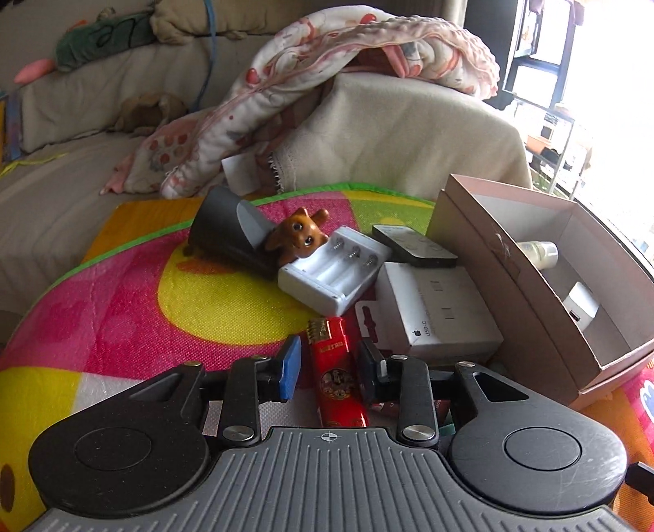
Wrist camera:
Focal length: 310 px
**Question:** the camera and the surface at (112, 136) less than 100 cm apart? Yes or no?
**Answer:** Yes.

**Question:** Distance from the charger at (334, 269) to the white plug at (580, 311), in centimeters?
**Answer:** 21.7 cm.

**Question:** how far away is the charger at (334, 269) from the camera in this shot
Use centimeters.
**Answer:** 20.8 cm.

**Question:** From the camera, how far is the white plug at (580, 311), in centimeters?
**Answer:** 19.5 cm.

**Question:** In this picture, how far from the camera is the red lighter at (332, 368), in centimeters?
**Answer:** 15.3 cm.

